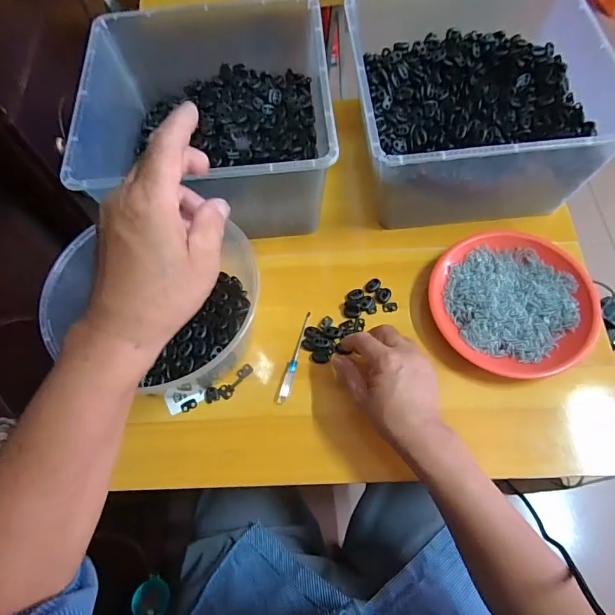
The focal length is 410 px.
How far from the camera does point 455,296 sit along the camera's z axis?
501 millimetres

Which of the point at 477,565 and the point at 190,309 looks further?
the point at 477,565

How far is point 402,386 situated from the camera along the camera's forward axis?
381 mm

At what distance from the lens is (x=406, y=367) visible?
0.39m

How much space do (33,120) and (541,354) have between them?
2.117 ft

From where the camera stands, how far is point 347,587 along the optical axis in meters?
0.46

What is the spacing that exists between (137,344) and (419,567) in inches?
17.05

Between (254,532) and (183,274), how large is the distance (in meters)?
0.41

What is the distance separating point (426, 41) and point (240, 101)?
27.8cm

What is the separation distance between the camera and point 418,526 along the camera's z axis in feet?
1.58

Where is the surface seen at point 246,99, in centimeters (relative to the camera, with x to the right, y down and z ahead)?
(-8.5, -29.0, 61.6)

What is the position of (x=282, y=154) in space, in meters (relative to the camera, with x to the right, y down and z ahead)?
(-0.032, -0.201, 0.573)

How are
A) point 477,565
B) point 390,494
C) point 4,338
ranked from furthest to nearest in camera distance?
point 390,494, point 4,338, point 477,565

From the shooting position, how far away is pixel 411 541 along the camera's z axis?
475 millimetres

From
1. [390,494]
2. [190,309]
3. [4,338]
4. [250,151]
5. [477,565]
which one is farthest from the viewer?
[250,151]

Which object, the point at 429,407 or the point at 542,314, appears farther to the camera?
the point at 542,314

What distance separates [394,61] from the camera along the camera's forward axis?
0.62 m

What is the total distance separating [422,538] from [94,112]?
662 millimetres

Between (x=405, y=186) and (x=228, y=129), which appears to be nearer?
(x=405, y=186)

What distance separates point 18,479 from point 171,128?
23.2 centimetres

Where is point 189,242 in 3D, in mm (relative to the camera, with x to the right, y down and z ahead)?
(-76, -40, 272)

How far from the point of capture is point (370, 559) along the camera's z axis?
48.3 cm

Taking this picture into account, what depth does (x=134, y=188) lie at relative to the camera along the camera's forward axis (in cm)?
25.0
